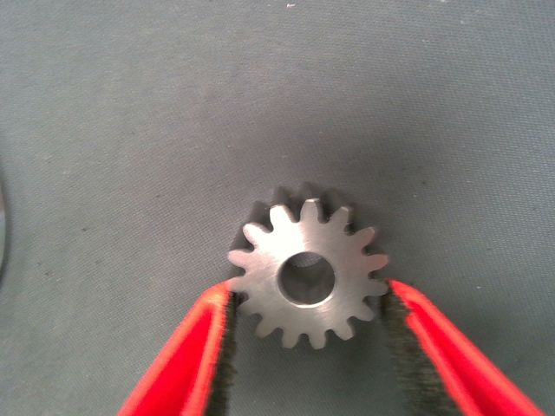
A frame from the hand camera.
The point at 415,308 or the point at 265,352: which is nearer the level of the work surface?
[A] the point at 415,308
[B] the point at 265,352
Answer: [B] the point at 265,352
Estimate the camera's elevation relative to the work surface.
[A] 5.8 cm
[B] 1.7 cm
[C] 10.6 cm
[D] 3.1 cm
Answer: [C] 10.6 cm
